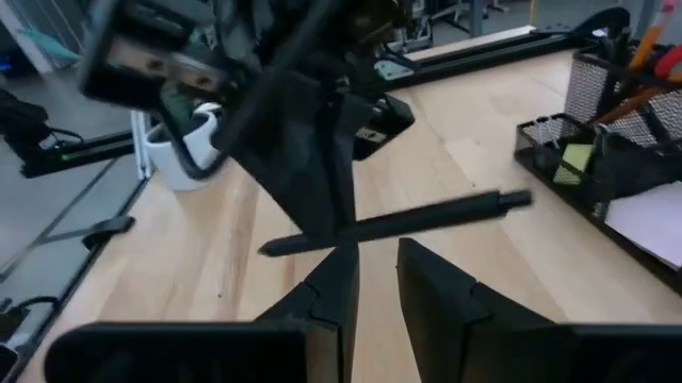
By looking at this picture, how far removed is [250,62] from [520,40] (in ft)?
2.03

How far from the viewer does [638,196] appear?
277mm

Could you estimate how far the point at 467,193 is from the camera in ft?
1.13

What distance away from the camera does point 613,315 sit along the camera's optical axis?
0.22m

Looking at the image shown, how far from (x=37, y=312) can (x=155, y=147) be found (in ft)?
0.68

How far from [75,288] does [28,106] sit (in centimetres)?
41.6

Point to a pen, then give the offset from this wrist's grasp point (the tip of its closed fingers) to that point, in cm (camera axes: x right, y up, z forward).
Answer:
(469, 207), offset (3.3, 1.4, 0.8)

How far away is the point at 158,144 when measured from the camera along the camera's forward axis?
0.43 meters

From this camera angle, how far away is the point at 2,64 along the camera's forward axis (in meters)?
4.25

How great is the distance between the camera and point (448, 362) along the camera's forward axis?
67mm

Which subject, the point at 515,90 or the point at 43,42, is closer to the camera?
the point at 43,42

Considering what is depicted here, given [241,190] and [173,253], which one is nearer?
[173,253]

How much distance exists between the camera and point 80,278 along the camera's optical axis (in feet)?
1.20

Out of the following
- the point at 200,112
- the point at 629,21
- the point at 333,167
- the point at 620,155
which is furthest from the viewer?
the point at 629,21

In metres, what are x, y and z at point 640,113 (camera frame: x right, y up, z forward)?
(0.242, 0.065, 0.276)

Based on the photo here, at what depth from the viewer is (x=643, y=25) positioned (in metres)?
2.36

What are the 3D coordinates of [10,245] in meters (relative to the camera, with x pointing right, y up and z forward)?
(-1.975, -0.305, 2.027)

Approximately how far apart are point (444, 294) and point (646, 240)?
0.27 meters
